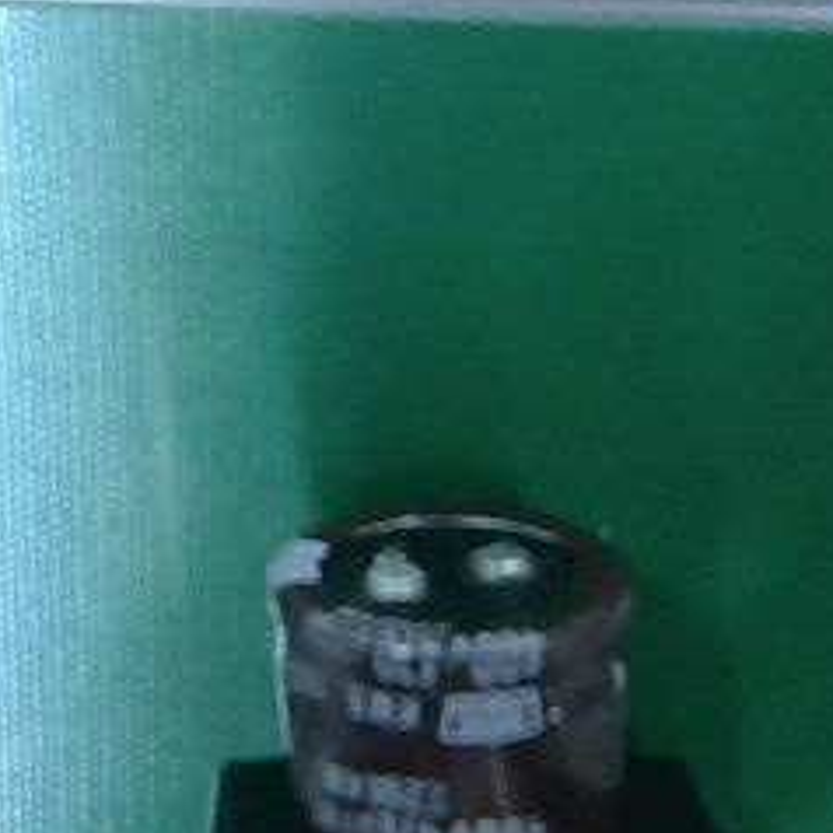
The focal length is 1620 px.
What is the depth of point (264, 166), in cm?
14.8
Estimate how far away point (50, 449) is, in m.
0.157
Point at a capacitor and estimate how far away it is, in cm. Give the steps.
Pixel: (449, 645)
Edge pixels: (299, 805), (617, 805)
Apparent span = 617 - 299 = 318 px
Physical span ~ 2.7 cm
Depth = focal length * physical span / apparent span = 1620 * 2.7 / 318 = 13.8 cm
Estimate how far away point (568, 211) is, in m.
0.146
